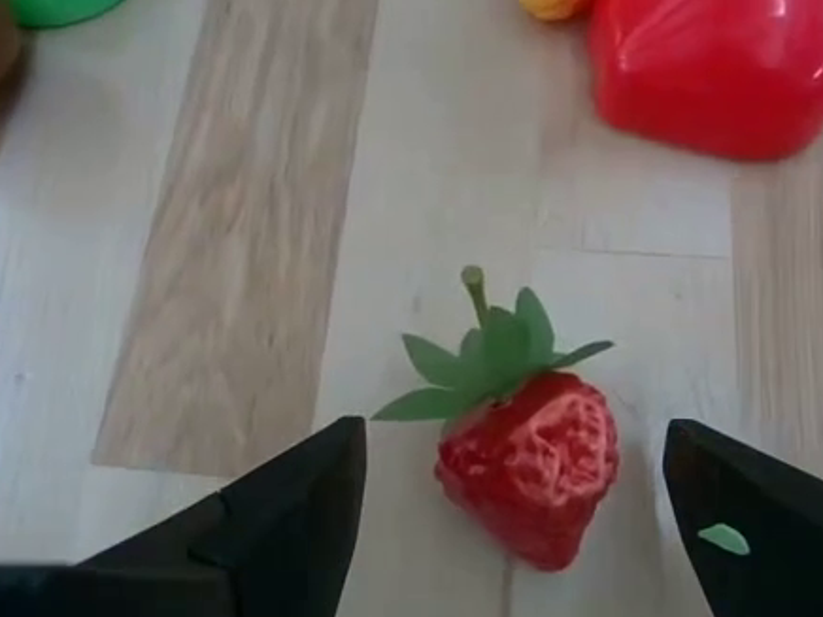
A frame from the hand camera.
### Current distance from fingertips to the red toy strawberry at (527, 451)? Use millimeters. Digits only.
10

